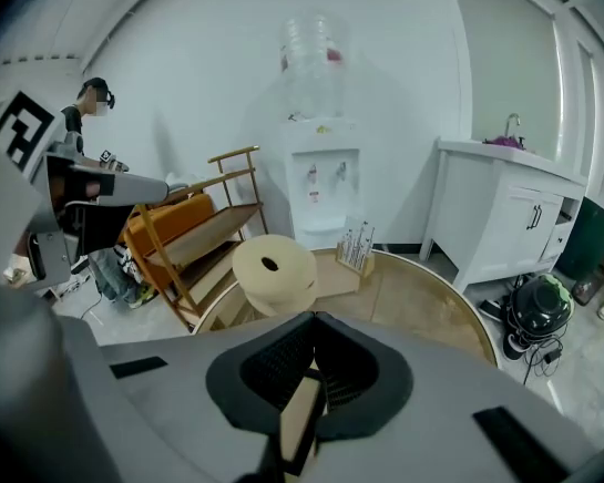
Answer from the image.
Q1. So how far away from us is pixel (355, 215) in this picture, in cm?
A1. 66.1 centimeters

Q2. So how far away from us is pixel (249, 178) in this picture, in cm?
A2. 107.8 centimeters

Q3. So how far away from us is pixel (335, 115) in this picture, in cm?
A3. 53.0 centimeters

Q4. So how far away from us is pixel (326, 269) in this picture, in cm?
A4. 47.6 centimeters

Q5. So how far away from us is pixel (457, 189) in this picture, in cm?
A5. 62.1 centimeters

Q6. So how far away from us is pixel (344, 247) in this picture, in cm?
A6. 43.8 centimeters

